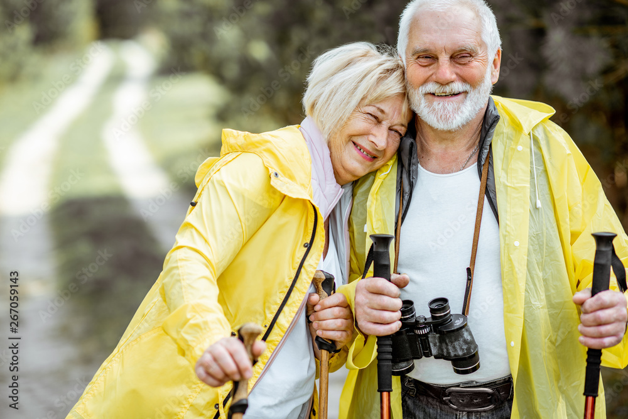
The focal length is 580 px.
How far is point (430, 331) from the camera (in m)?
2.105
